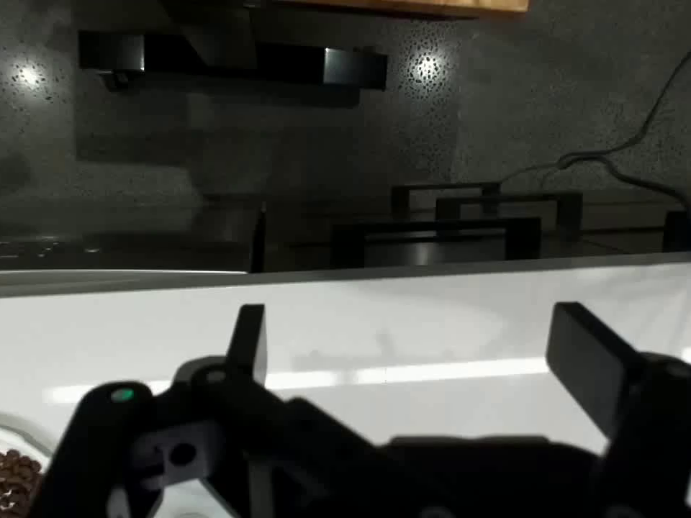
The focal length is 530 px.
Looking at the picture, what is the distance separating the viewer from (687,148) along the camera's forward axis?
1265 millimetres

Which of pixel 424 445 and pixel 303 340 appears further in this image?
pixel 303 340

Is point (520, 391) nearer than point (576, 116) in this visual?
Yes

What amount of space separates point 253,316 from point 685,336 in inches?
17.91

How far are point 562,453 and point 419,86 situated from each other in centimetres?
113.9

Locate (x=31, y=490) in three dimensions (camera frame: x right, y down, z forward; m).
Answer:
(-0.259, 0.191, 0.418)

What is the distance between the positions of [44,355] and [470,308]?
1.117 ft

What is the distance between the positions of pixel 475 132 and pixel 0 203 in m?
1.04

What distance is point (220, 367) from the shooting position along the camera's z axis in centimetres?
11.9

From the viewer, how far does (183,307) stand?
15.95 inches

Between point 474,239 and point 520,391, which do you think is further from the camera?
point 474,239

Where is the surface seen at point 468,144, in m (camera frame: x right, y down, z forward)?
(0.269, -0.252, 1.190)

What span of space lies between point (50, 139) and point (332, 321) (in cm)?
94.4

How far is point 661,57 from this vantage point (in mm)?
1217

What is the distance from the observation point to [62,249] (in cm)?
47.9

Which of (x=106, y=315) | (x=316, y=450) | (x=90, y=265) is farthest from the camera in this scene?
(x=90, y=265)

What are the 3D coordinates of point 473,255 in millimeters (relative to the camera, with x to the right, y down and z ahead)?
(129, -3, 544)

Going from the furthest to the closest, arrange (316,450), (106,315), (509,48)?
(509,48) > (106,315) > (316,450)

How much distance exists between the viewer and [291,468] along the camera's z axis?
0.277 ft

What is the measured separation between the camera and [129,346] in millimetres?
405

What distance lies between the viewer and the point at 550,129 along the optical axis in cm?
120.9

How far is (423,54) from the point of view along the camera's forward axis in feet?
3.75

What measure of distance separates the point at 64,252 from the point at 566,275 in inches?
17.25
